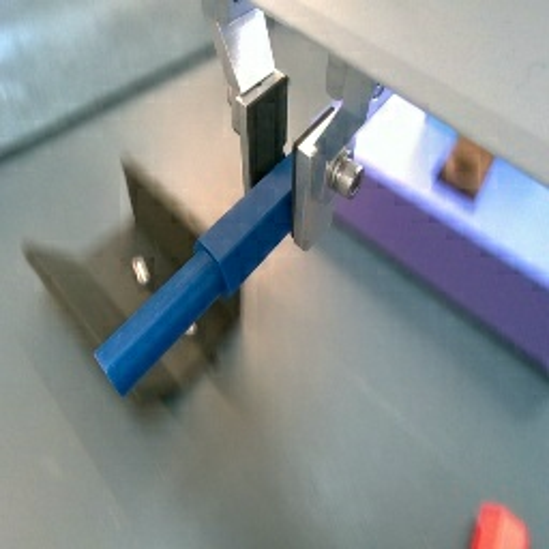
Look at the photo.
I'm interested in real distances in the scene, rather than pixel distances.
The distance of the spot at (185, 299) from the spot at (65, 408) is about 0.135 m.
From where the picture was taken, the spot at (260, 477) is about 0.192 m away.
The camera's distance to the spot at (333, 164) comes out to 0.124 m.
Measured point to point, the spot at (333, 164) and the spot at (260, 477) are 0.140 m apart.
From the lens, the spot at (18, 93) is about 0.327 m away.
